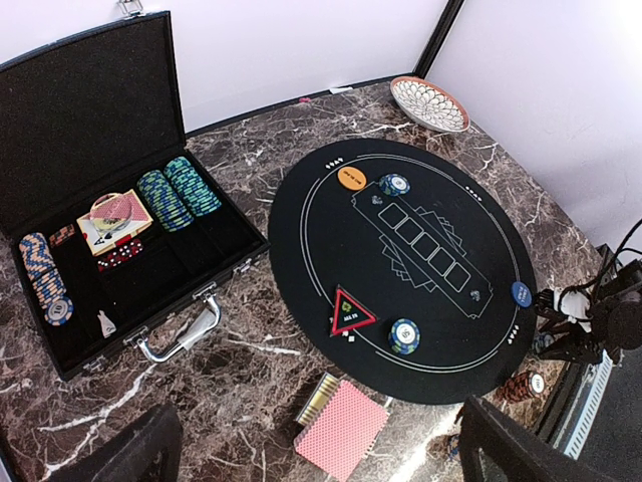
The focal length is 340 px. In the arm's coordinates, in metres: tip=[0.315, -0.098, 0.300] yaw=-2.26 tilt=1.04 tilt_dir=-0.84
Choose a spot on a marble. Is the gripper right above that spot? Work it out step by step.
Marble: at (237, 391)
Going straight down, the gripper lands at: (254, 441)
Error right in the picture ≈ -0.021 m
Error up in the picture ≈ 0.055 m
Picture right, in the arm's axes = (cos(yaw), sin(yaw)) = (cos(-2.26), sin(-2.26)) = (-0.636, -0.772)
Picture up, in the arm's axes = (-sin(yaw), cos(yaw)) = (0.772, -0.636)
Move = error right * picture right + error up * picture up = -0.021 * (-0.636, -0.772) + 0.055 * (0.772, -0.636) = (0.056, -0.019) m
New position = tip + move = (0.315, -0.098) + (0.056, -0.019) = (0.371, -0.117) m
Distance to move = sqrt(0.056^2 + (-0.019)^2) = 0.059 m
Lined up (within 0.02 m)? 0.059 >= 0.02, so no
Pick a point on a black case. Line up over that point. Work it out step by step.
Black case: at (92, 119)
Going straight down, the gripper lands at: (254, 441)
Error right in the picture ≈ -0.246 m
Error up in the picture ≈ 0.317 m
Picture right, in the arm's axes = (cos(yaw), sin(yaw)) = (cos(-2.26), sin(-2.26)) = (-0.636, -0.772)
Picture up, in the arm's axes = (-sin(yaw), cos(yaw)) = (0.772, -0.636)
Move = error right * picture right + error up * picture up = -0.246 * (-0.636, -0.772) + 0.317 * (0.772, -0.636) = (0.401, -0.012) m
New position = tip + move = (0.315, -0.098) + (0.401, -0.012) = (0.716, -0.110) m
Distance to move = sqrt(0.401^2 + (-0.012)^2) = 0.401 m
Already lined up (within 0.02 m)? 0.401 >= 0.02, so no
